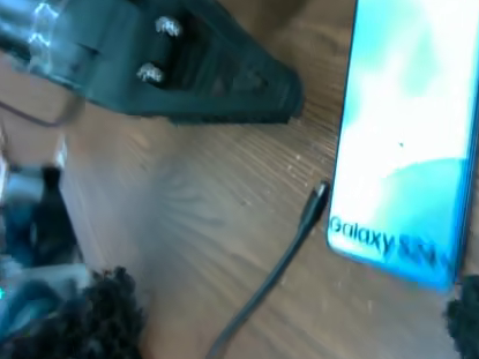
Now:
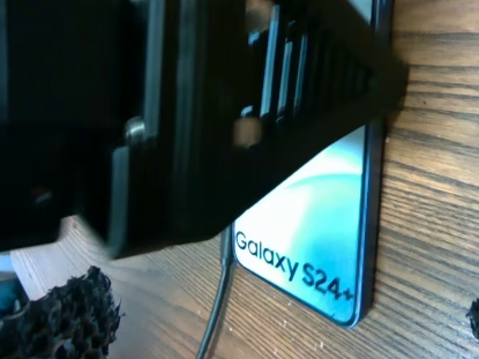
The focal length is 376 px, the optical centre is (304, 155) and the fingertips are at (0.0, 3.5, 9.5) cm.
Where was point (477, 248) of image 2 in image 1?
out of view
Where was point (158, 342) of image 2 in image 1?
[206, 282]
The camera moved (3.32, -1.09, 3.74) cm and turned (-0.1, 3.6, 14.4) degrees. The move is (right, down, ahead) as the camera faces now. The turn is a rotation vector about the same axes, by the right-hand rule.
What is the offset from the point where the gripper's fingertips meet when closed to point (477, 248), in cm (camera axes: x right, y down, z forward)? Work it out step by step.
Same point in image 1: out of view, so can't triangulate
Depth ≈ 11.0 cm
Right of the camera = (x − centre x) × depth / focal length = (477 − 304) × 11.0 / 376 = 5.1 cm
Down from the camera = (y − centre y) × depth / focal length = (248 − 155) × 11.0 / 376 = 2.7 cm
From the fingertips = (right, down, depth) − fingertips = (5.1, 2.7, 11.0) − (0.0, 3.5, 9.5) = (5.1, -0.8, 1.5) cm
If I closed now, would that point be between the fingertips? no
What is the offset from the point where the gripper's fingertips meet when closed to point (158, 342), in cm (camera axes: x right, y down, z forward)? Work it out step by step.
Same point in image 1: (206, 282)
Lens distortion: small
Corrected for the turn = (206, 282) rotated by (0.1, -3.6, -14.4) degrees = (216, 307)
Parallax in x = 216 − 158 = 58 px
Pixels from centre = 216 − 304 = -88 px
Depth = (focal length × move right − pixels from centre × move ahead) / parallax = (376 × 3.32 − (-88) × 3.74) / 58 = (1248.32 − (-329.12)) / 58 = 1577.44 / 58 = 27.2 cm
Right of the camera ≈ -10.6 cm
Down from the camera ≈ 13.7 cm
From the fingertips = (right, down, depth) − fingertips = (-10.6, 13.7, 27.2) − (0.0, 3.5, 9.5) = (-10.6, 10.2, 17.7) cm
If I closed now, would that point be between the fingertips? no
